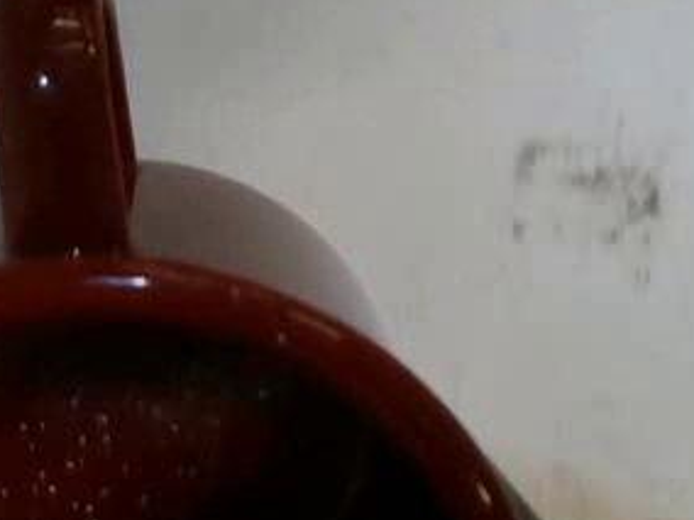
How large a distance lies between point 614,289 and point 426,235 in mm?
45

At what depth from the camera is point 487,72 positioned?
0.36 m

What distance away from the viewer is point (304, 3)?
363 millimetres

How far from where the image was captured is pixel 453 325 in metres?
0.36

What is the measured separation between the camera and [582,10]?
0.36 metres

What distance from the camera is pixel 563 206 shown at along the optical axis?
1.170ft

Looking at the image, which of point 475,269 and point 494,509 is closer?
point 494,509

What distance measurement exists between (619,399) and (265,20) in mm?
124

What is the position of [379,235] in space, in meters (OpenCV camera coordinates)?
(0.008, -0.006, 0.361)

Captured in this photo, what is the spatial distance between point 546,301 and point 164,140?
0.329ft

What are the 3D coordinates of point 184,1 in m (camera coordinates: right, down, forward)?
(-0.040, -0.064, 0.365)

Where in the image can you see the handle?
(52,113)

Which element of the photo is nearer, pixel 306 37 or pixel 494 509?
pixel 494 509

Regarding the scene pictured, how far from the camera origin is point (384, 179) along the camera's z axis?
1.183ft

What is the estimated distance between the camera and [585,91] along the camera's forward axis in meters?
0.36

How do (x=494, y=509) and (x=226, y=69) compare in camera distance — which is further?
(x=226, y=69)

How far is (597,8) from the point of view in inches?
14.03
